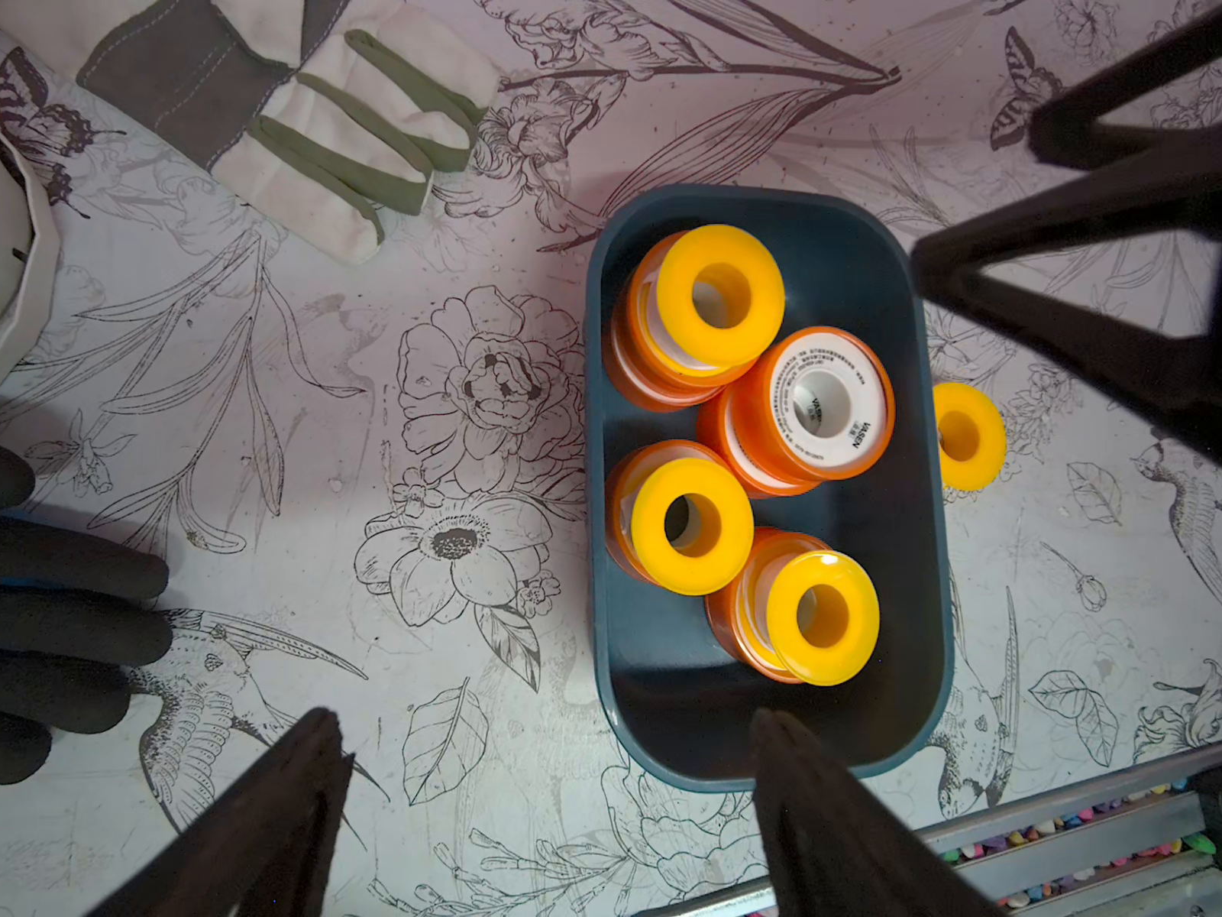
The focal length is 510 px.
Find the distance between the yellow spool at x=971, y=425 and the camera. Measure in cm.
29.6 cm
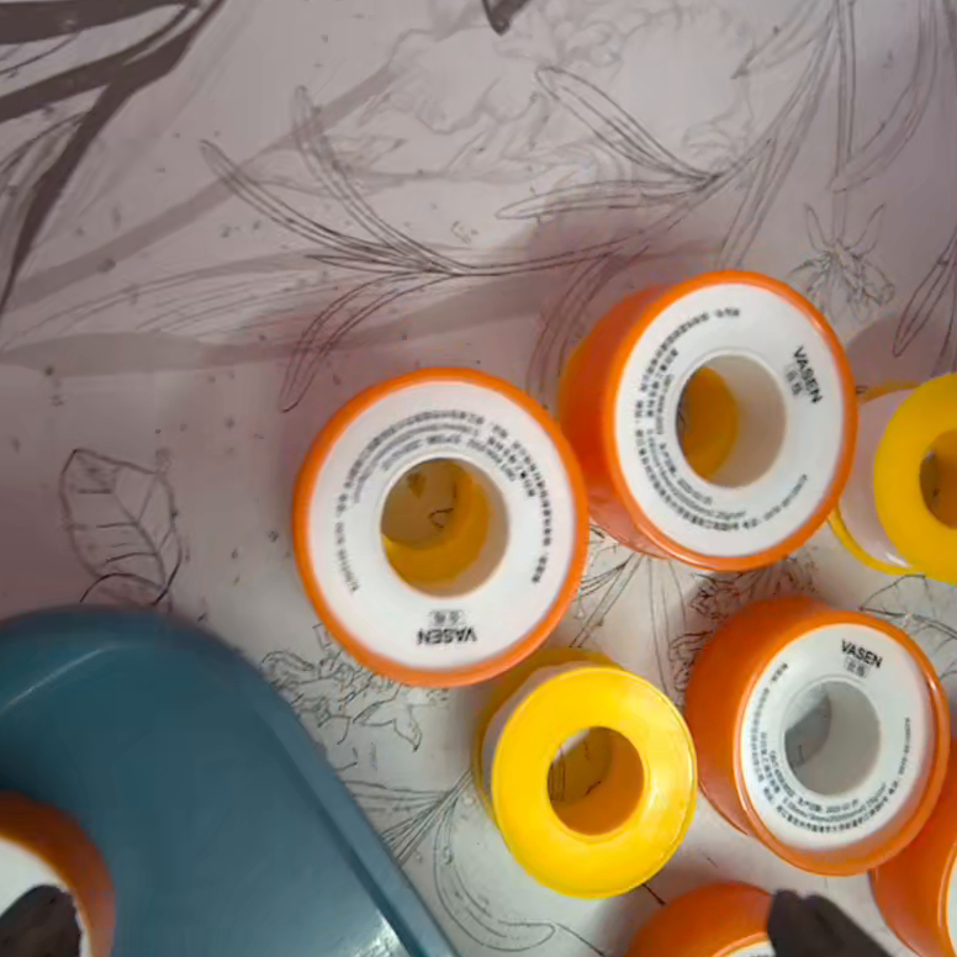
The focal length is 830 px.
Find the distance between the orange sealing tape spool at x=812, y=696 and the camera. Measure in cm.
24.2 cm
